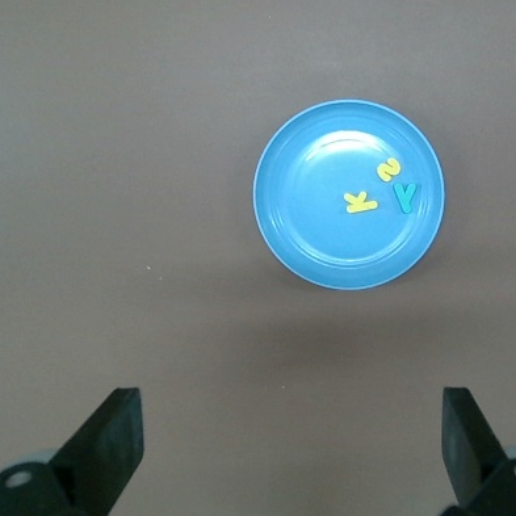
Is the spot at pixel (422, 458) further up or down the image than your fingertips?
The spot at pixel (422, 458) is further down in the image.

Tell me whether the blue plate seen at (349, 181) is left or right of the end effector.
Right.

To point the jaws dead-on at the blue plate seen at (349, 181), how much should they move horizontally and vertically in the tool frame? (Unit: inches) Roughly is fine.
Right by 1 inch, up by 2 inches.

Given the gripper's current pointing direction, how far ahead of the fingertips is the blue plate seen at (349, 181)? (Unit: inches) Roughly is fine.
15 inches.

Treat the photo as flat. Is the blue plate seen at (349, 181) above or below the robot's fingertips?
In the photo, the blue plate seen at (349, 181) is above the robot's fingertips.

